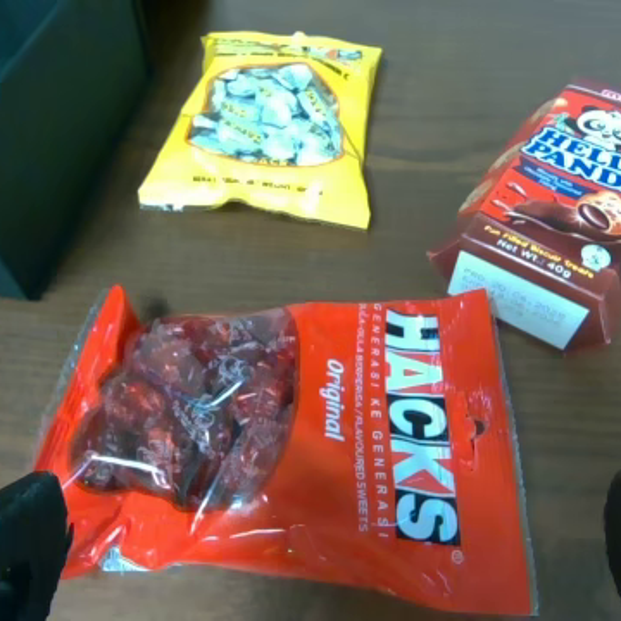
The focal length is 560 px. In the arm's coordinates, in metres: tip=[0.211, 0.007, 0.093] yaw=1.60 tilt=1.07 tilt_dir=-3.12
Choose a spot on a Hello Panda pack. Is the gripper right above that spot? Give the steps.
Hello Panda pack: at (568, 200)
Going straight down, the gripper lands at: (321, 614)
Error right in the picture ≈ 0.101 m
Error up in the picture ≈ 0.148 m
Picture right, in the arm's axes = (cos(yaw), sin(yaw)) = (cos(1.60), sin(1.60)) = (-0.029, 1.000)
Picture up, in the arm's axes = (-sin(yaw), cos(yaw)) = (-1.000, -0.029)
Move = error right × picture right + error up × picture up = 0.101 × (-0.029, 1.000) + 0.148 × (-1.000, -0.029) = (-0.151, 0.097) m
Target = tip + move = (0.211, 0.007) + (-0.151, 0.097) = (0.060, 0.104) m
Length of the move = √((-0.151)² + 0.097²) = 0.179 m
Lined up (within 0.02 m)? 0.179 ≥ 0.02, so no
